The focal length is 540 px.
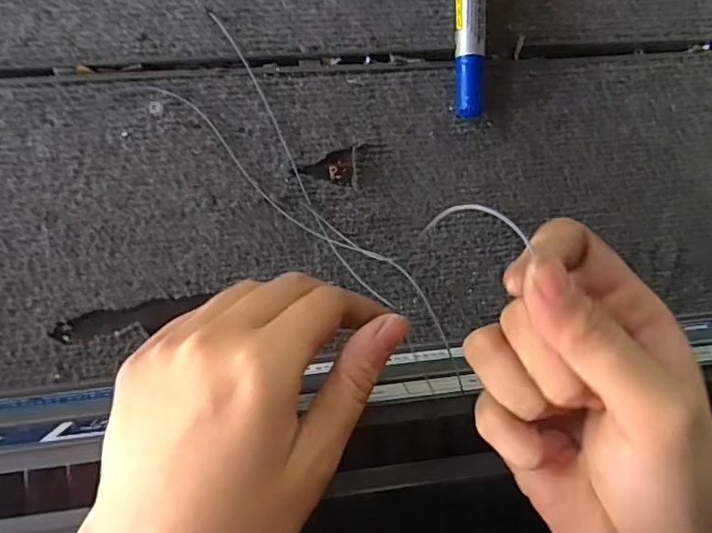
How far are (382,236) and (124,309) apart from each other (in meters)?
0.151

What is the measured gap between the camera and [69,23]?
29.5 cm

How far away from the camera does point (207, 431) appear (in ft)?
0.575

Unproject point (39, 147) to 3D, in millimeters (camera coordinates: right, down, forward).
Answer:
(-173, -66, 298)

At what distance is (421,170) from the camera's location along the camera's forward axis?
1.045 feet

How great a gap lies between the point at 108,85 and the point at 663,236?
34.6 centimetres

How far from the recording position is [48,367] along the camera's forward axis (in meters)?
0.307

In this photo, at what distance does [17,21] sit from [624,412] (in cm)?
34.5

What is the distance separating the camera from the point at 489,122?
0.320m

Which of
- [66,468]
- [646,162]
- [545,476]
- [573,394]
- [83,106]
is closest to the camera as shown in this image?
[573,394]

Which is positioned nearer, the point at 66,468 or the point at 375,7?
the point at 66,468

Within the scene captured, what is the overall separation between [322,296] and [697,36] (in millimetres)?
308

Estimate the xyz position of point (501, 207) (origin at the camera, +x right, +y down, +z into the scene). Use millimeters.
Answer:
(88, -37, 324)

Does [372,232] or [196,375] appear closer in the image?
[196,375]

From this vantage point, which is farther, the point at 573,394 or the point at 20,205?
the point at 20,205

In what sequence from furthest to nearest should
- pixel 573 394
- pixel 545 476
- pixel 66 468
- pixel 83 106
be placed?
pixel 83 106
pixel 66 468
pixel 545 476
pixel 573 394

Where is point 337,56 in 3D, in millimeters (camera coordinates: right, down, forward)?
(-11, -123, 310)

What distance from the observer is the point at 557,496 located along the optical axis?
7.54 inches

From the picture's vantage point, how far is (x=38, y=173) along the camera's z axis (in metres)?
0.299

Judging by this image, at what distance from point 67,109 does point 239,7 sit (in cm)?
11.1

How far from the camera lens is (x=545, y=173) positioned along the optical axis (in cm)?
32.7

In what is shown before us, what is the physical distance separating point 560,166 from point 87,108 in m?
0.277

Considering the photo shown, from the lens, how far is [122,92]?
299mm
